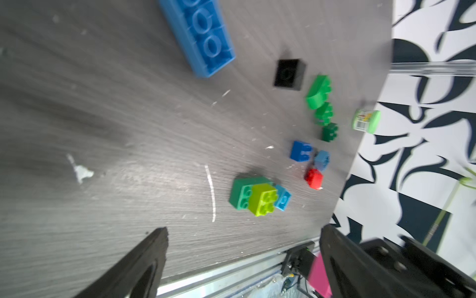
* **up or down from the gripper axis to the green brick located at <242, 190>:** down
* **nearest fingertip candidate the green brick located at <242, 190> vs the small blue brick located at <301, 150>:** the green brick
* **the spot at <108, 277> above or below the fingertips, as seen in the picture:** below
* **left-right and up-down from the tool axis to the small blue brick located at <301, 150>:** right 10.2 cm, then down 5.1 cm
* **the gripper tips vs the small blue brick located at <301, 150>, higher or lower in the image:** lower
